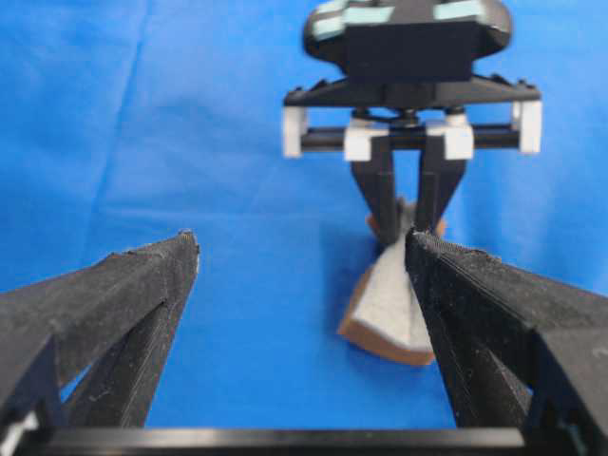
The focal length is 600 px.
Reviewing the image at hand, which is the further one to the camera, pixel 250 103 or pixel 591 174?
pixel 250 103

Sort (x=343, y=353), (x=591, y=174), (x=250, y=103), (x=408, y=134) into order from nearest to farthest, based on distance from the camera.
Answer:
(x=408, y=134)
(x=343, y=353)
(x=591, y=174)
(x=250, y=103)

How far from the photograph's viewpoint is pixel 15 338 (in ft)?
0.303

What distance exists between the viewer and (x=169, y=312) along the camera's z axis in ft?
0.476

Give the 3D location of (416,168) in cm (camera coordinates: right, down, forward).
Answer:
(8.9, -4.0, 43.9)

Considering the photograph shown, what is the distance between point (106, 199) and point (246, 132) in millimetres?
115

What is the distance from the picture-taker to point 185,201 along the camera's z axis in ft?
1.421

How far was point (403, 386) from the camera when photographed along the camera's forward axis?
0.360 metres

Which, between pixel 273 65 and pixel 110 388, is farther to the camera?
pixel 273 65

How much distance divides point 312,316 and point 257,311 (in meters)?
0.035

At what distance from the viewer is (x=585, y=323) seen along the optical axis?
0.310ft

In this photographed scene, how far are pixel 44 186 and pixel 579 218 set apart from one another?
381mm

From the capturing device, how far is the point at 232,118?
0.470m

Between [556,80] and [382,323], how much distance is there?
0.899 feet

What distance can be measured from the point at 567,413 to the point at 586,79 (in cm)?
45.7

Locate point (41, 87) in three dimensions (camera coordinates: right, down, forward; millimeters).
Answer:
(-207, -112, 495)

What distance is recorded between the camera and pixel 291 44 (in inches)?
20.01

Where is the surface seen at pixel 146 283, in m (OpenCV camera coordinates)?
(-0.031, 0.013, 0.127)

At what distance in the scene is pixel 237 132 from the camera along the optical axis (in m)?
0.463

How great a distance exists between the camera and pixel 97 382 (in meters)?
0.130

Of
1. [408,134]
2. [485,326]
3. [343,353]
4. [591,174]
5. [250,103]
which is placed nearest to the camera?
[485,326]

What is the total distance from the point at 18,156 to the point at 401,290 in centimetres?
30.8

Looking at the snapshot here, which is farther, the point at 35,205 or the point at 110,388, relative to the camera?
the point at 35,205
